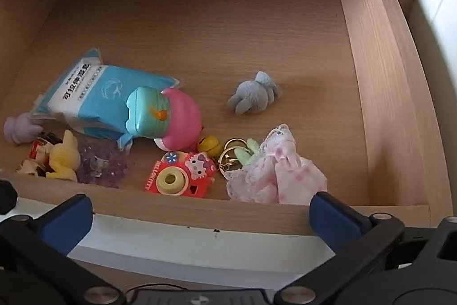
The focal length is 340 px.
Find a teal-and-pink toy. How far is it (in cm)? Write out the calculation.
Pixel: (166, 116)
Edge pixels: (128, 117), (201, 121)
Apparent size = sqrt((201 - 128)**2 + (121 - 117)**2) = 73 px
Real size ~ 6.1 cm
Distance from the camera = focal length * real size / apparent size = 340 * 6.1 / 73 = 28.4 cm
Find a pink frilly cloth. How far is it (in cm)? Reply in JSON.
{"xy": [278, 174], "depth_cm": 19.8}
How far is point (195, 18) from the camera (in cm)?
36.4
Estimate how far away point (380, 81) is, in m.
0.24
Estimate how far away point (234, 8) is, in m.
0.37
